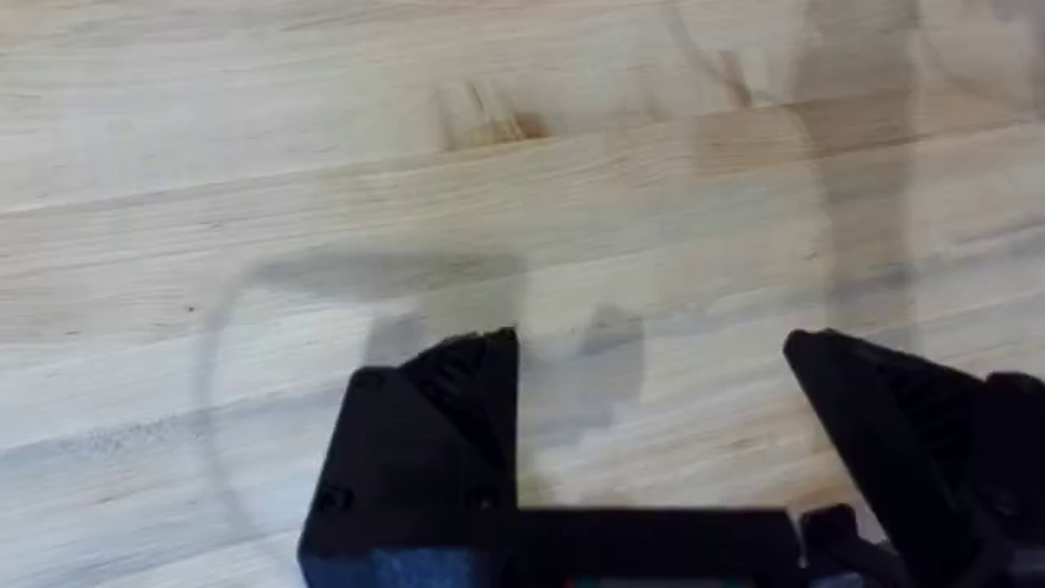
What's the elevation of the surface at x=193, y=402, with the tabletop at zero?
0 centimeters
